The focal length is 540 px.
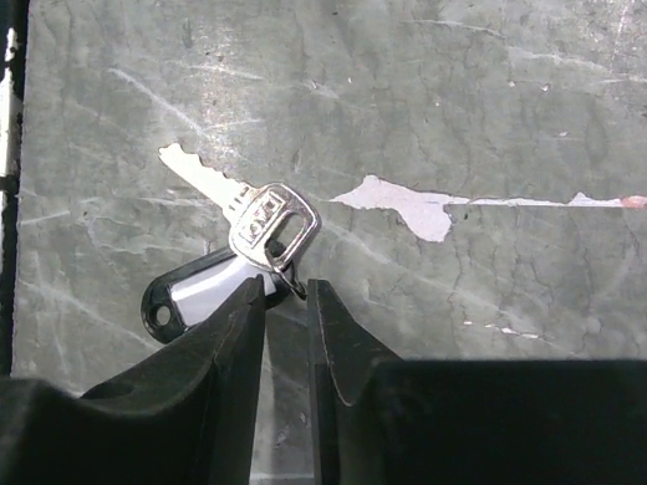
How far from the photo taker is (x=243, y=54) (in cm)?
16.1

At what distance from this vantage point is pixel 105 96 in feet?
0.55

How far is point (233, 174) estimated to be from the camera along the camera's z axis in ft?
0.53

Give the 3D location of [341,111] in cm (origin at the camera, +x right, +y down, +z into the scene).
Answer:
(0.5, -3.8, 15.7)

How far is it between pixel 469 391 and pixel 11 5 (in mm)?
196

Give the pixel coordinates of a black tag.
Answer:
(187,292)

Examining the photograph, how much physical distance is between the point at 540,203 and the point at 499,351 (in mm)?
43

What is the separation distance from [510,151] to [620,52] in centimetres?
4.0

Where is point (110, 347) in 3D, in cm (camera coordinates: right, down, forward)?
(-6.6, 3.2, 16.6)

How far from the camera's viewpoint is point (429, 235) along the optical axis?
15.4cm

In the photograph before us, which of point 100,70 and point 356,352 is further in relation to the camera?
point 100,70

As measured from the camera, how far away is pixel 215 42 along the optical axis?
16.2 centimetres

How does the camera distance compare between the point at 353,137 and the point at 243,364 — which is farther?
the point at 353,137

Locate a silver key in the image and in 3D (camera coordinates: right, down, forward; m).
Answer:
(233, 197), at (-0.027, -0.014, 0.161)

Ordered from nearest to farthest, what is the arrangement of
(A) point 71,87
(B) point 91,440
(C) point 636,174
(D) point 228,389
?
(B) point 91,440, (D) point 228,389, (C) point 636,174, (A) point 71,87

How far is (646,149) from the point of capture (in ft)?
0.48

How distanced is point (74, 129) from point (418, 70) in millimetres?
108

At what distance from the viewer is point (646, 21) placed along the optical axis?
0.15m

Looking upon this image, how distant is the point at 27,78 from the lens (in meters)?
0.17
